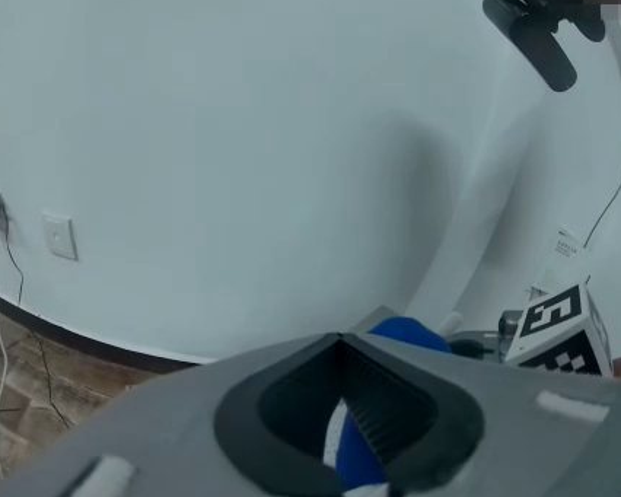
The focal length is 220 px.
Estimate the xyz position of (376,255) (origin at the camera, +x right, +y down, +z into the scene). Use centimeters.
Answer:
(14.4, 1.8, 46.8)

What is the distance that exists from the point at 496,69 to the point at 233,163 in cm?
60.1

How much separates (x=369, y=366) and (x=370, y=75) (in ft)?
1.337

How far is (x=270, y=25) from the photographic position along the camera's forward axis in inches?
9.46

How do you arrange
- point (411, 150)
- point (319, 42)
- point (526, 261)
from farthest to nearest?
1. point (526, 261)
2. point (411, 150)
3. point (319, 42)

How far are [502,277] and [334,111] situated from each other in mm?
578

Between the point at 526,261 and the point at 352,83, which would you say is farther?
the point at 526,261

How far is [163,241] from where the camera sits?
37.5cm

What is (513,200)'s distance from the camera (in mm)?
330

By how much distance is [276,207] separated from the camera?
382 mm

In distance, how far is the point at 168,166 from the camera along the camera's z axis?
0.320 meters

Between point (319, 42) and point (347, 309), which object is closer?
point (319, 42)

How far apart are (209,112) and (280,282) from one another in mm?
333

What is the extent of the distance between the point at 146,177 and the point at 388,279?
21.05 inches

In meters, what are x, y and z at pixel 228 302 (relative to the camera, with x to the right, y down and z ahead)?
(-0.173, 0.114, 0.454)

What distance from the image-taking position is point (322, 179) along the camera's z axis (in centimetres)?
37.2

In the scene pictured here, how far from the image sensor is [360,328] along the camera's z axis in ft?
1.266

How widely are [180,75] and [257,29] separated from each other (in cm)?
13.8

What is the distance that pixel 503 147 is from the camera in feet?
1.061

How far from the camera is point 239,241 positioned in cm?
39.9

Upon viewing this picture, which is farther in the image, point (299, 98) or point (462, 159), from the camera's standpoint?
point (462, 159)

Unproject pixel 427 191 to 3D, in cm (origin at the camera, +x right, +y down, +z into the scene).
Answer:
(24.9, -11.9, 41.6)

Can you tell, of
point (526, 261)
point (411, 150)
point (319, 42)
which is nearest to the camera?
point (319, 42)
